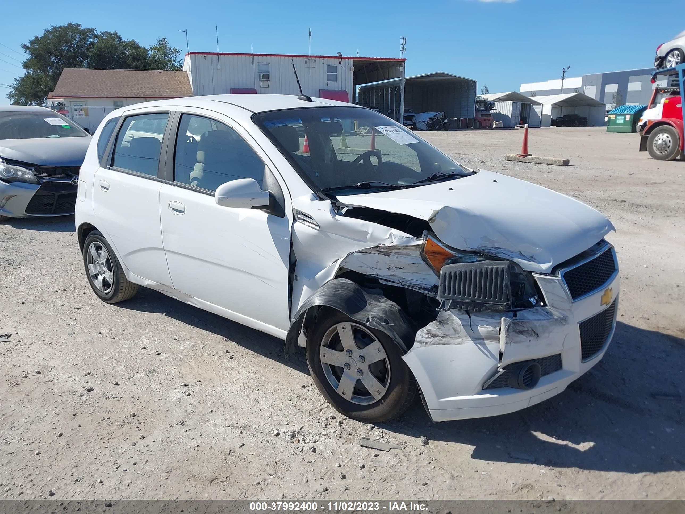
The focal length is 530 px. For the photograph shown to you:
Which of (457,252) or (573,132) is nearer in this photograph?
(457,252)

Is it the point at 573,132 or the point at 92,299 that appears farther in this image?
the point at 573,132

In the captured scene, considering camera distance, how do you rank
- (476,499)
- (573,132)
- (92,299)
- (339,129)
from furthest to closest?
(573,132) > (92,299) > (339,129) > (476,499)

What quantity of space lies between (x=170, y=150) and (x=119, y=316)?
1.71m

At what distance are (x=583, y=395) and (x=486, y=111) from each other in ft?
175

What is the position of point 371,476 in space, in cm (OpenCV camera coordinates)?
(15, 113, 275)

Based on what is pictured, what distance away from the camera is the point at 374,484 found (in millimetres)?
2689

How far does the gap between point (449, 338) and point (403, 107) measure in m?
49.3

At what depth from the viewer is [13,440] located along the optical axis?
313cm

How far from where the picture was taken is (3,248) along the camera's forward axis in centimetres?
723

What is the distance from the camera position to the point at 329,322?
312cm

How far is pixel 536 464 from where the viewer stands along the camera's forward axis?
2.80 metres

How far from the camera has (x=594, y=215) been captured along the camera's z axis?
3.43 metres

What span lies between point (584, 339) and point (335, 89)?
4070cm

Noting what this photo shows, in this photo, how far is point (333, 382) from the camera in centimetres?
323

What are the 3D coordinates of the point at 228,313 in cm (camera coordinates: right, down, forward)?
(-83, 41, 386)

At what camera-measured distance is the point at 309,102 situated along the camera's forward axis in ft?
14.0

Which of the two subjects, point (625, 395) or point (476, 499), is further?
point (625, 395)

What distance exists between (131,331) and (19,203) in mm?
5070

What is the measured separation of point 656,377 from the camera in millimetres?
3623

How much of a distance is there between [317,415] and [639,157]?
18.2 m

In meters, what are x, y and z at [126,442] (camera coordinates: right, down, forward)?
(-1.25, 1.07, 3.08)

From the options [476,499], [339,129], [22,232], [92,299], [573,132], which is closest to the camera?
[476,499]
